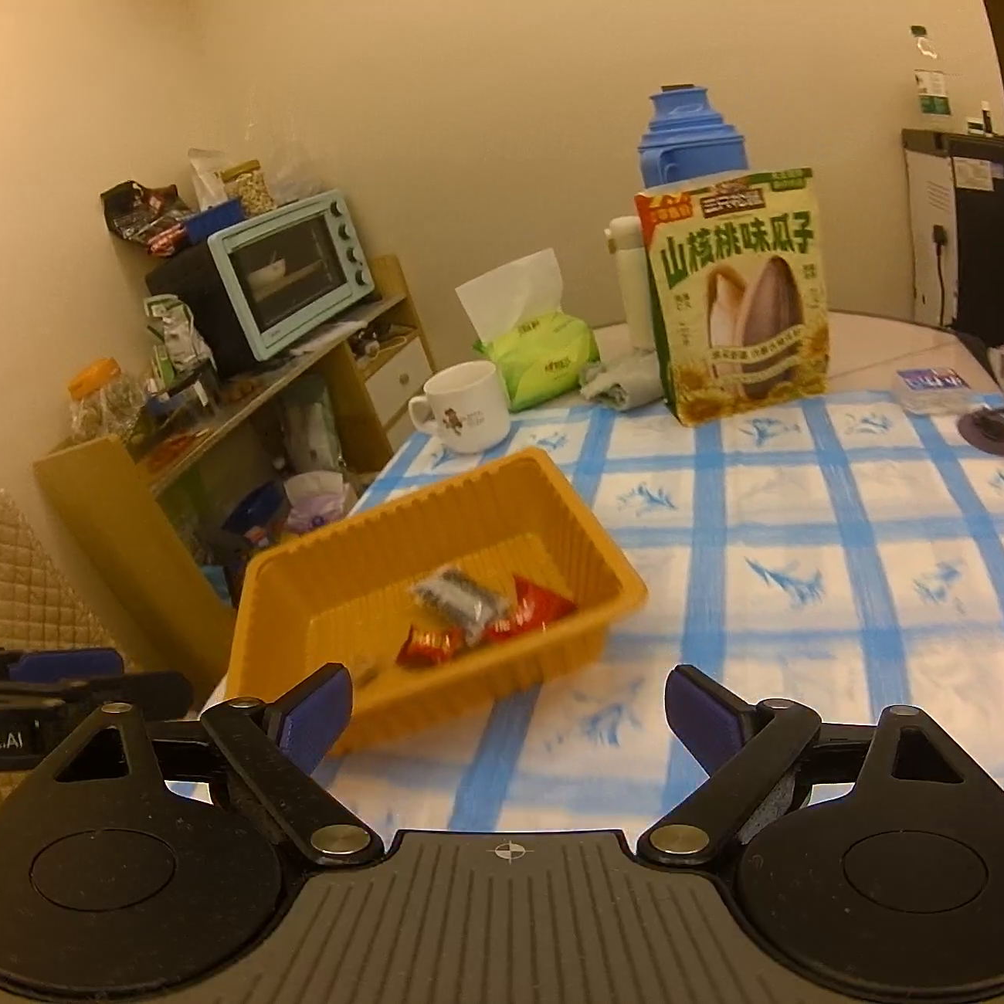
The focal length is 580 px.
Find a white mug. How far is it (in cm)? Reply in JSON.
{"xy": [461, 405], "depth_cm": 60.6}
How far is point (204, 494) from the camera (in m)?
1.244
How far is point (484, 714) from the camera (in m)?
0.362
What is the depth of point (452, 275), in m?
1.320
